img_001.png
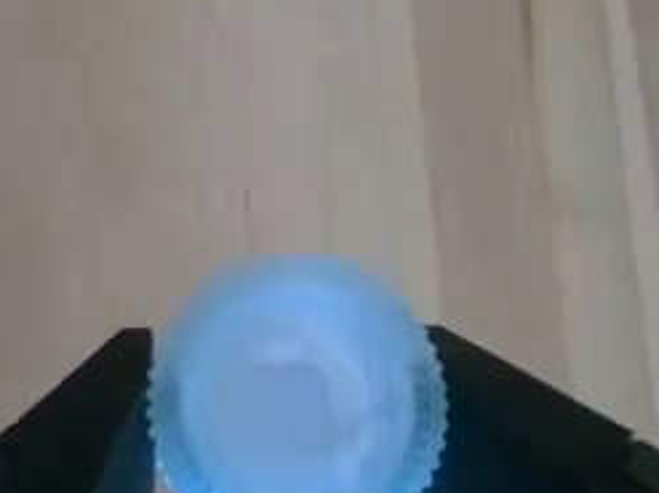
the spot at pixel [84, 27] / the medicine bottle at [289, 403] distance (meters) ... 0.294
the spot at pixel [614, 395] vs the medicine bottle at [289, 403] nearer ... medicine bottle at [289, 403]
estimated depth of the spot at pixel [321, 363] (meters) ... 0.089
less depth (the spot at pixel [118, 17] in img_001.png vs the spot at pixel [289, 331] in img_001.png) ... spot at pixel [289, 331] in img_001.png
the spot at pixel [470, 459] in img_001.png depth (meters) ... 0.086
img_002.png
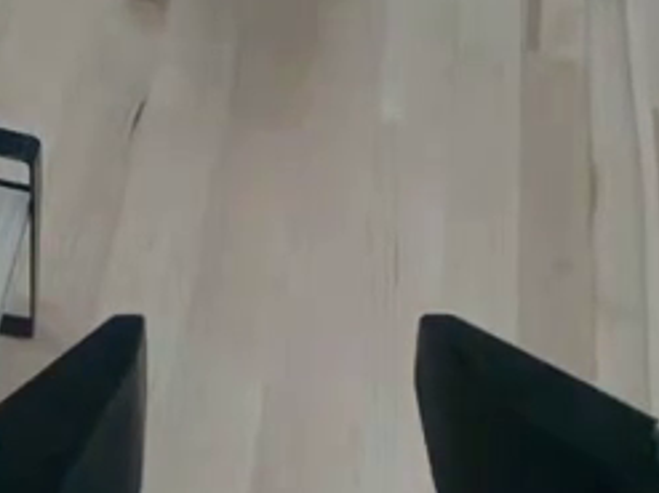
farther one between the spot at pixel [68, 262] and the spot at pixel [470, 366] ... spot at pixel [68, 262]
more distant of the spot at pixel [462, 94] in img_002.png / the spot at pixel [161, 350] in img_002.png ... spot at pixel [462, 94] in img_002.png
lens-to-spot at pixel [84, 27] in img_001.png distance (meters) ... 0.343
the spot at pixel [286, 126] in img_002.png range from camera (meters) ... 0.526
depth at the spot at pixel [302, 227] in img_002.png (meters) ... 0.503
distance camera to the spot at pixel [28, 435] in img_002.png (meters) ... 0.071
